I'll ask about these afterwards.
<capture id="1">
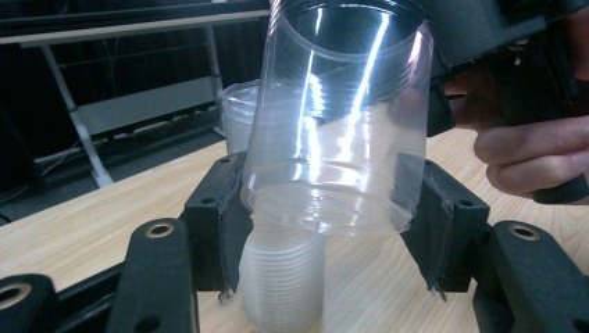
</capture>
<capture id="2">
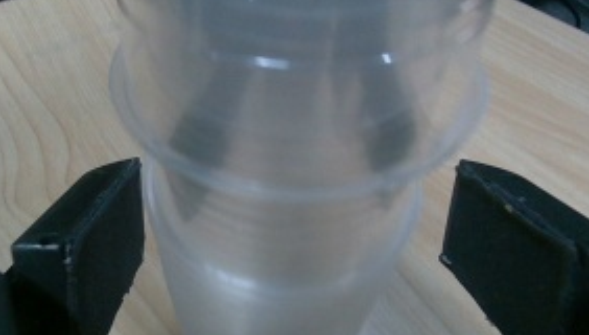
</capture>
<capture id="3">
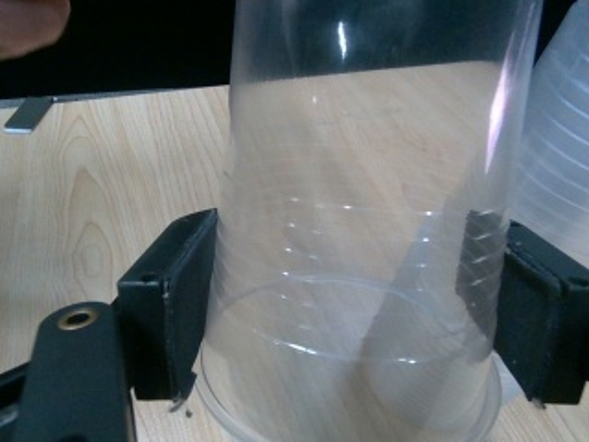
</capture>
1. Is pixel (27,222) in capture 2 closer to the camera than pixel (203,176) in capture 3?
Yes.
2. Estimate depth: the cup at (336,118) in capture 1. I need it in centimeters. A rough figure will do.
7 cm.
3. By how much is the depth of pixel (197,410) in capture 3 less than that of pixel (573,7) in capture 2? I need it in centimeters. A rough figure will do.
137 cm.
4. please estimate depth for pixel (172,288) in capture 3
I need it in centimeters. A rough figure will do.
7 cm.
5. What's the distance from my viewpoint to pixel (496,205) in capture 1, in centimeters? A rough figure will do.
36 cm.
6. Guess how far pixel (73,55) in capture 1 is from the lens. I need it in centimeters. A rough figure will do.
147 cm.
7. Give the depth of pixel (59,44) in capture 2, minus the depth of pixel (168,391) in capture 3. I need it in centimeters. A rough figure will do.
21 cm.
